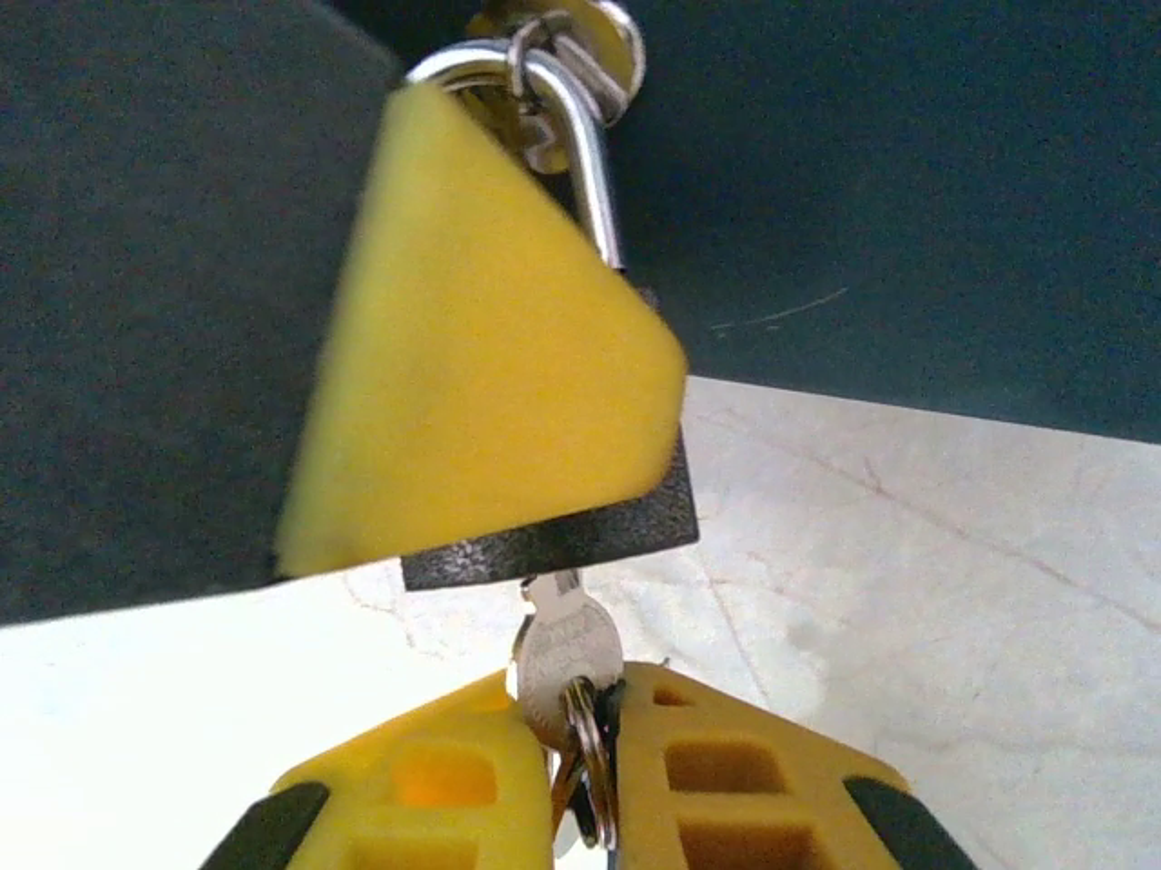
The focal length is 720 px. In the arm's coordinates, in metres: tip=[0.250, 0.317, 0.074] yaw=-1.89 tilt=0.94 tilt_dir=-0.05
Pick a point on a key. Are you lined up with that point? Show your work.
Key: at (559, 638)
Where the gripper would land if lowered vertically: (583, 706)
Gap right in the image ≈ 0.003 m
Gap up in the image ≈ 0.005 m
Image right, in the arm's axes = (cos(yaw), sin(yaw)) = (cos(-1.89), sin(-1.89)) = (-0.314, -0.949)
Image up, in the arm's axes = (-sin(yaw), cos(yaw)) = (0.949, -0.314)
Move = gap right × image right + gap up × image up = 0.003 × (-0.314, -0.949) + 0.005 × (0.949, -0.314) = (0.004, -0.004) m
Target = tip + move = (0.250, 0.317) + (0.004, -0.004) = (0.254, 0.313) m
Length of the move = √(0.004² + (-0.004)²) = 0.006 m
Lined up (within 0.02 m)? 0.006 < 0.02, so yes
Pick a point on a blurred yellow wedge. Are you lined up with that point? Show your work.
Blurred yellow wedge: at (472, 345)
Where the gripper would land if lowered vertically: (583, 706)
Gap right in the image ≈ 0.013 m (measured parallel to the ground, though from here the point appears left of the landing spot)
Gap up in the image ≈ 0.019 m
Image right, in the arm's axes = (cos(yaw), sin(yaw)) = (cos(-1.89), sin(-1.89)) = (-0.314, -0.949)
Image up, in the arm's axes = (-sin(yaw), cos(yaw)) = (0.949, -0.314)
Move = gap right × image right + gap up × image up = 0.013 × (-0.314, -0.949) + 0.019 × (0.949, -0.314) = (0.014, -0.018) m
Target = tip + move = (0.250, 0.317) + (0.014, -0.018) = (0.264, 0.299) m
Length of the move = √(0.014² + (-0.018)²) = 0.023 m
Lined up (within 0.02 m)? 0.023 ≥ 0.02, so no
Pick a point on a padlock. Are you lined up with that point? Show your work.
Padlock: at (626, 517)
Where the gripper would land if lowered vertically: (583, 706)
Gap right in the image ≈ 0.015 m
Gap up in the image ≈ 0.015 m
Image right, in the arm's axes = (cos(yaw), sin(yaw)) = (cos(-1.89), sin(-1.89)) = (-0.314, -0.949)
Image up, in the arm's axes = (-sin(yaw), cos(yaw)) = (0.949, -0.314)
Move = gap right × image right + gap up × image up = 0.015 × (-0.314, -0.949) + 0.015 × (0.949, -0.314) = (0.010, -0.019) m
Target = tip + move = (0.250, 0.317) + (0.010, -0.019) = (0.260, 0.298) m
Length of the move = √(0.010² + (-0.019)²) = 0.021 m
Lined up (within 0.02 m)? 0.021 ≥ 0.02, so no
